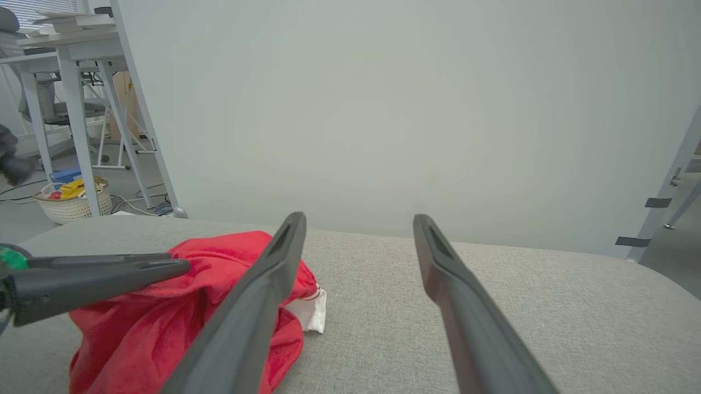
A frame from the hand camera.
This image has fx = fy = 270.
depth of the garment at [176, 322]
18.5cm

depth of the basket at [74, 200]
116.5cm

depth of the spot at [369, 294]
30.6cm

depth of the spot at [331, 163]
62.3cm

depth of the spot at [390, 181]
60.6cm

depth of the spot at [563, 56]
43.9cm

